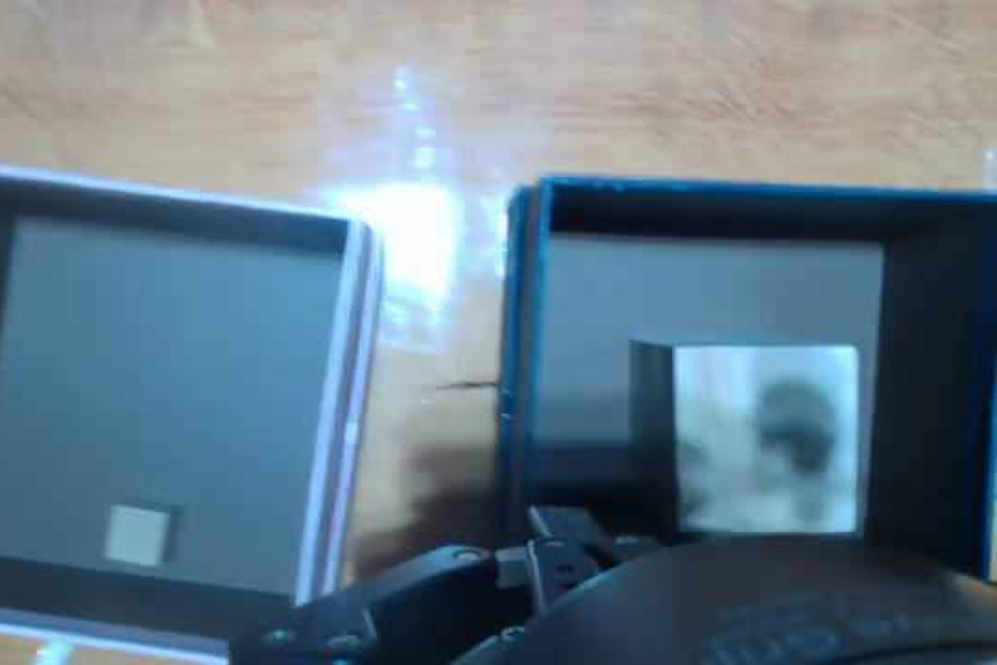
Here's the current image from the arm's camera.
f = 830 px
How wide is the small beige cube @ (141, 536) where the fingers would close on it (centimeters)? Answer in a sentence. I'd estimate 2.2 cm.
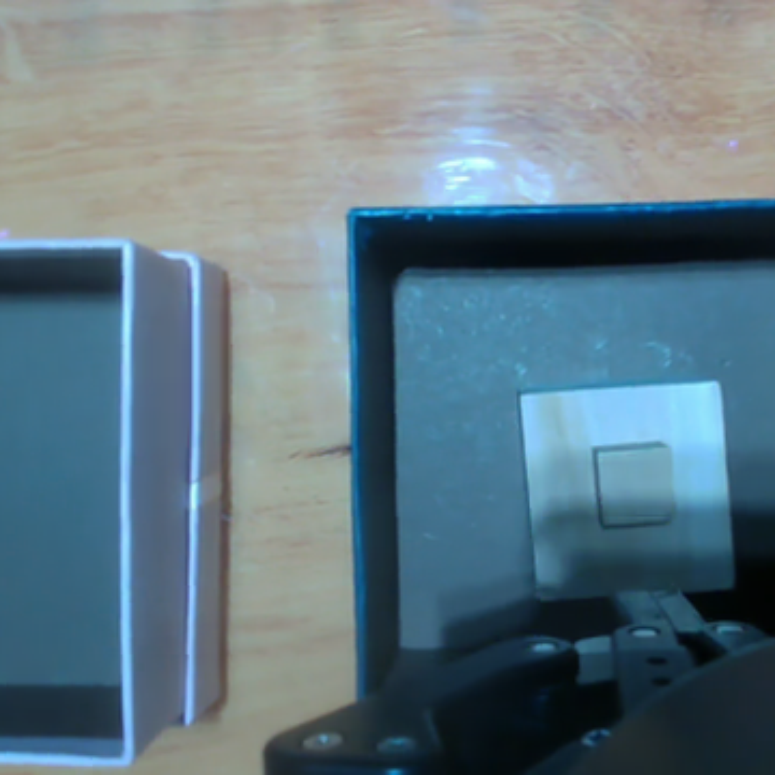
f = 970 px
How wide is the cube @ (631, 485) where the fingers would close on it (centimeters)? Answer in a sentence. I'd estimate 2.1 cm.
